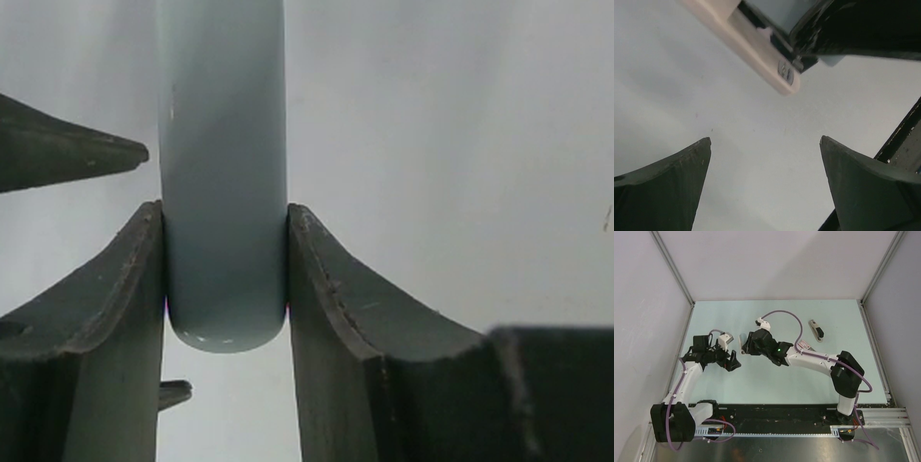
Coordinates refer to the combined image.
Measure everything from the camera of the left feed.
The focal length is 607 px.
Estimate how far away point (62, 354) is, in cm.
6.2
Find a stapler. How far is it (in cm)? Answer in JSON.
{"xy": [223, 86], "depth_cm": 13.0}
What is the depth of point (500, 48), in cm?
26.9
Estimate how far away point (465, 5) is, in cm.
28.0
